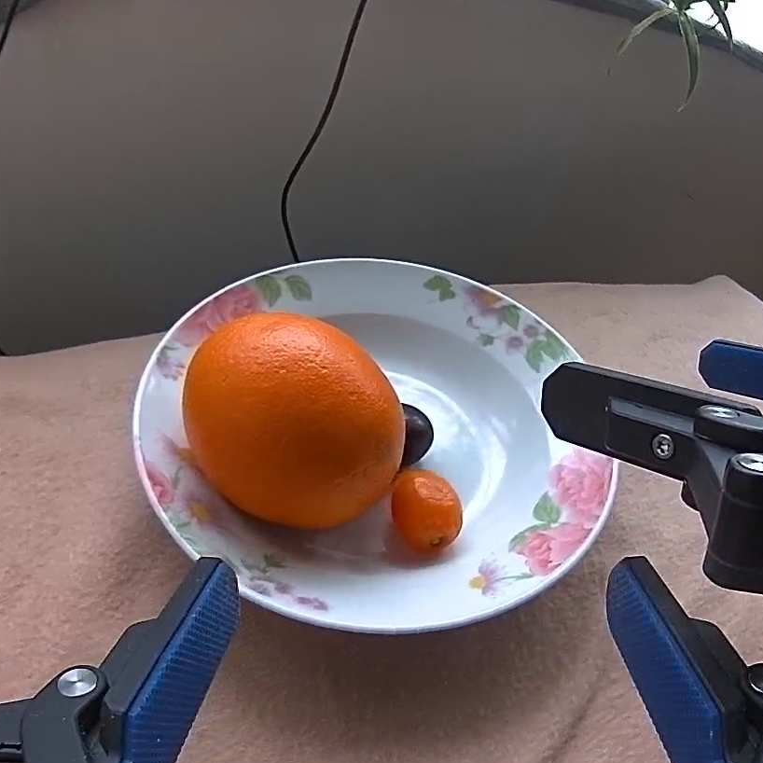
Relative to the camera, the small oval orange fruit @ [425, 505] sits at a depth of 19 centimeters.
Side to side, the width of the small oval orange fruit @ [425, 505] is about 2 centimeters.
